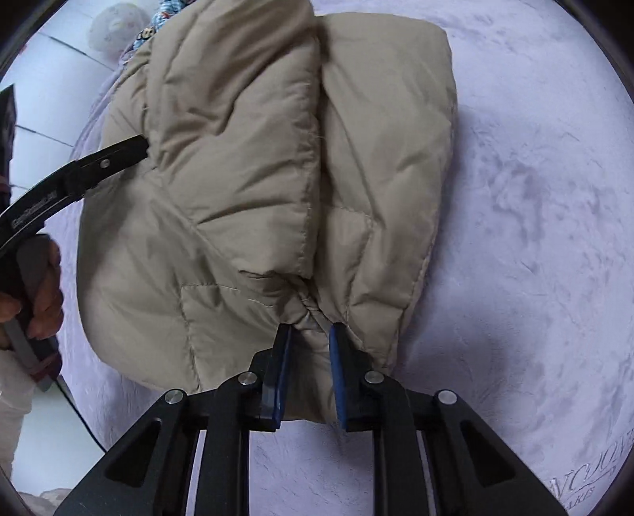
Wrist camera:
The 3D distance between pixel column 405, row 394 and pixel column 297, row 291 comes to 0.054 m.
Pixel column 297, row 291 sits 0.095 m from the camera.
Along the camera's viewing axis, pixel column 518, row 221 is 0.087 m out.
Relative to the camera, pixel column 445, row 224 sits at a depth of 0.103 m.
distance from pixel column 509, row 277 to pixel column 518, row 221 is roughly 0.029 m
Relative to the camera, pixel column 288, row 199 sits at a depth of 0.081 m.
